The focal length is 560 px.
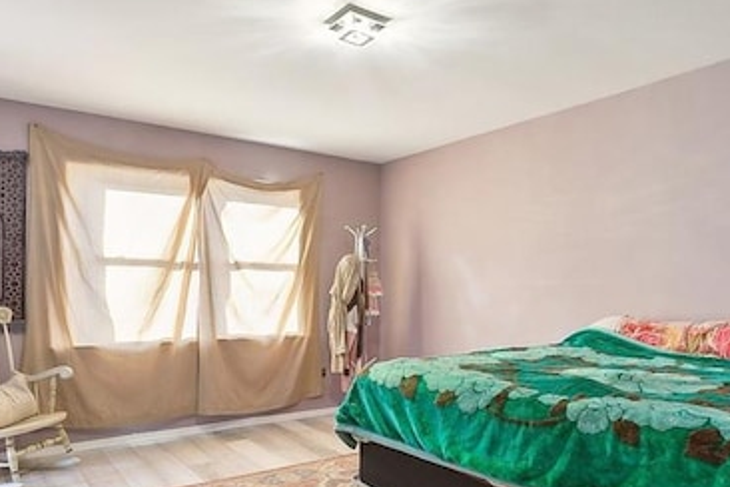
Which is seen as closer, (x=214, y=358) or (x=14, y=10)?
(x=14, y=10)

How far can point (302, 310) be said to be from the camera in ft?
16.3

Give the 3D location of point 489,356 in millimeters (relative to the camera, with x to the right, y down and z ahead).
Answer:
(597, 539, 2570)

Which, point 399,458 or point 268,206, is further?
point 268,206

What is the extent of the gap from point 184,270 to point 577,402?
352 centimetres

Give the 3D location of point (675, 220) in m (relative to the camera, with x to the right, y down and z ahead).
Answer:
(1.80, -0.13, 3.13)

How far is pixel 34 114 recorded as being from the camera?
410 cm

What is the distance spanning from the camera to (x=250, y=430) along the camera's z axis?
4552 millimetres

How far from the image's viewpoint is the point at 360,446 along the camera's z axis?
2399 millimetres

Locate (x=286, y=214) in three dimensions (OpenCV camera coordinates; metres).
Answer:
(-0.65, -0.22, 4.96)

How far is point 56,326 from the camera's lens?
399 centimetres

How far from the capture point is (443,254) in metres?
4.79

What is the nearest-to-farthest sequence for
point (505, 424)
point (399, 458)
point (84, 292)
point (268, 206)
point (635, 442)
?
point (635, 442) < point (505, 424) < point (399, 458) < point (84, 292) < point (268, 206)

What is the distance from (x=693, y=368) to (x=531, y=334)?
1730mm

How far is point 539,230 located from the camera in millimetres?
3921

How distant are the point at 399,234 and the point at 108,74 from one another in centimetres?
271

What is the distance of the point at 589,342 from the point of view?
2980mm

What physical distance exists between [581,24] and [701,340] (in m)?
1.64

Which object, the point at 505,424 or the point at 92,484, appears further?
the point at 92,484

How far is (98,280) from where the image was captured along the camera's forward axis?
4.16m

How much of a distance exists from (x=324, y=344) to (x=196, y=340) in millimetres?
1181

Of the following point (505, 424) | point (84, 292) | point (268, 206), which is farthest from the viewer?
point (268, 206)

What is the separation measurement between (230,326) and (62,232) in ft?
4.42
